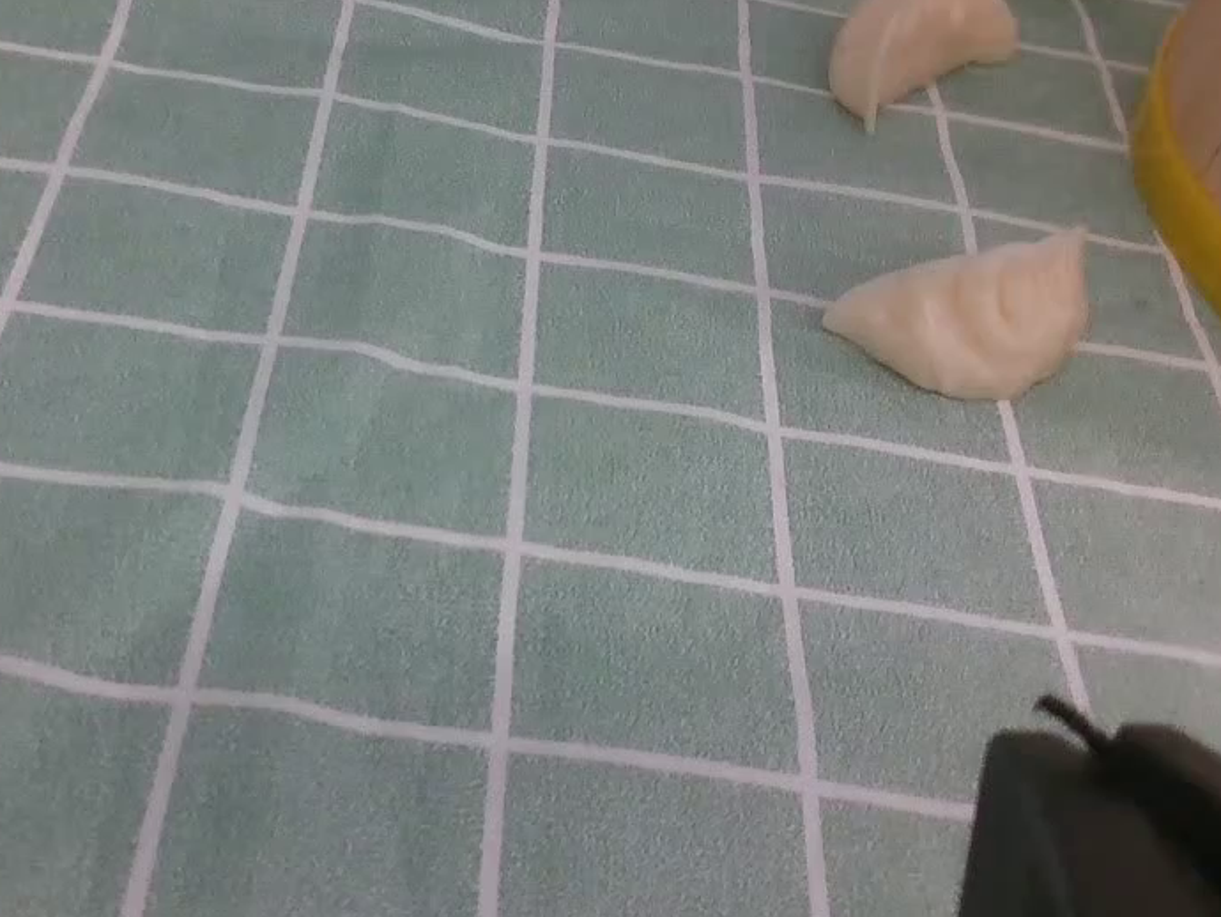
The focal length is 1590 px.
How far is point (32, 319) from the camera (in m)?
0.284
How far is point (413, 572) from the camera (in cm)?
25.9
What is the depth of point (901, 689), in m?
0.260
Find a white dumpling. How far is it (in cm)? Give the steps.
Pixel: (970, 319)
Opposite edges: (868, 353), (1087, 302)
Size in the image = sqrt((1087 - 868)**2 + (353 - 302)**2) = 225 px
Real size ~ 4.6 cm
Depth = focal length * real size / size in the image = 1590 * 4.6 / 225 = 32.5 cm
